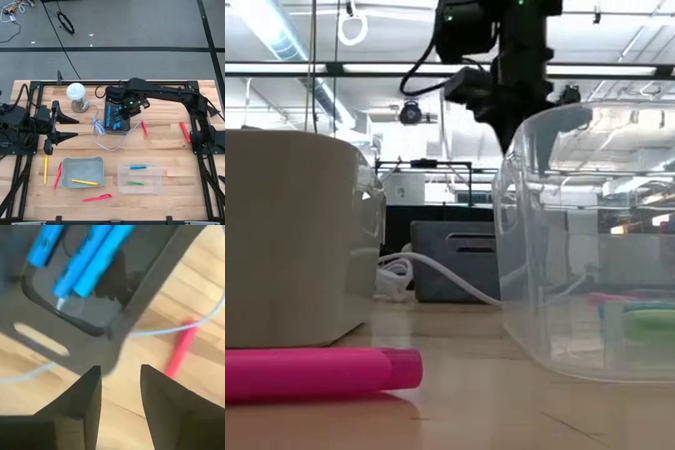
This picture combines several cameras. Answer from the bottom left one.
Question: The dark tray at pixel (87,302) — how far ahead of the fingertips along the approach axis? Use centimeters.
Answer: The dark tray at pixel (87,302) is 14.4 centimeters ahead.

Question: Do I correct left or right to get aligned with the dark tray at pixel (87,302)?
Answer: Left, judging by the image.

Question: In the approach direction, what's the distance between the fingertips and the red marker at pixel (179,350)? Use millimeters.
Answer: 136 millimeters or so.

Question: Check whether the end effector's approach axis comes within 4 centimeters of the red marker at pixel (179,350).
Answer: No

